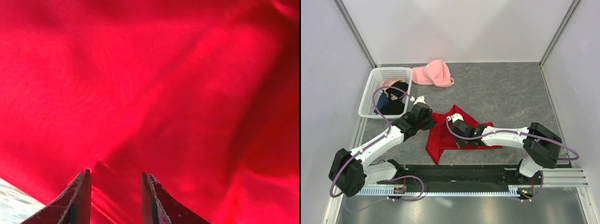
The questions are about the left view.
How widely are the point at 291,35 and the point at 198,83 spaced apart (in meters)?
0.047

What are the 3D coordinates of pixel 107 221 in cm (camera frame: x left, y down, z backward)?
(2.3, 6.1, -17.0)

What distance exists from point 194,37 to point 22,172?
0.113 m

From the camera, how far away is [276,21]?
15.2 centimetres

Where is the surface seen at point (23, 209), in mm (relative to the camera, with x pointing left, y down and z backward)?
(71, 55, -169)

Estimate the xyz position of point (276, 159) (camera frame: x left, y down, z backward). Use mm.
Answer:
(-60, 23, -154)

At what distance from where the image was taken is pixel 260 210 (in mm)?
159

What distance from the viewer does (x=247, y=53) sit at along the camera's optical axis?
0.154m

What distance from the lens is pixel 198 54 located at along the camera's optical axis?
154 millimetres

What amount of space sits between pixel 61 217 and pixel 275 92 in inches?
4.54

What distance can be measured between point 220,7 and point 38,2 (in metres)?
0.084

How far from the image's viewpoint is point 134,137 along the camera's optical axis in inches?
6.35

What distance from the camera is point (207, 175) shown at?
0.166 m

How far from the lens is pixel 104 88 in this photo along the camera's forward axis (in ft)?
0.513

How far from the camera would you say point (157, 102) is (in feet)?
0.518

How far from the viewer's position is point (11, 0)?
0.482 ft

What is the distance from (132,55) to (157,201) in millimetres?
75
